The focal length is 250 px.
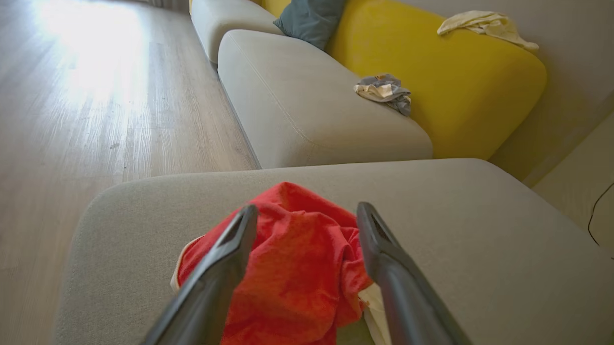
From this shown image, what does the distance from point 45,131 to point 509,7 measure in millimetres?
1678

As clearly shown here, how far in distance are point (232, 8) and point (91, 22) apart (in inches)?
45.68

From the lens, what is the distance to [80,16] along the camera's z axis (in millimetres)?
1772

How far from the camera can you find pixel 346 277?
0.617 ft

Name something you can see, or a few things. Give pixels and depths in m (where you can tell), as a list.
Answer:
- grey seat cushion (460, 232): 0.456 m
- red shirt (296, 271)

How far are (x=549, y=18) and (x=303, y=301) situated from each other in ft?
3.54

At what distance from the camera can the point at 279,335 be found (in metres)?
0.17

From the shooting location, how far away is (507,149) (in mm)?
882

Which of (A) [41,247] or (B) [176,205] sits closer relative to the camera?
(B) [176,205]

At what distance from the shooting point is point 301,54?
107.6cm

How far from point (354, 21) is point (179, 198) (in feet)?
3.69

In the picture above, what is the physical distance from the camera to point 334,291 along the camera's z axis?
0.617ft

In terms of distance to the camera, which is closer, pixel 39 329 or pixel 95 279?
pixel 95 279

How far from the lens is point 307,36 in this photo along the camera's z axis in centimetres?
122.7

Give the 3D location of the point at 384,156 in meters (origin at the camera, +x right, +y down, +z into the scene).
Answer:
(0.226, -0.046, 0.720)

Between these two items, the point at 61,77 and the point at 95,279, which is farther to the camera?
the point at 61,77

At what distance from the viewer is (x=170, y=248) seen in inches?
11.98

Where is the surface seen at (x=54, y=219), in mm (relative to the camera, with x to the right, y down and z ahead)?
(-683, 128, 635)
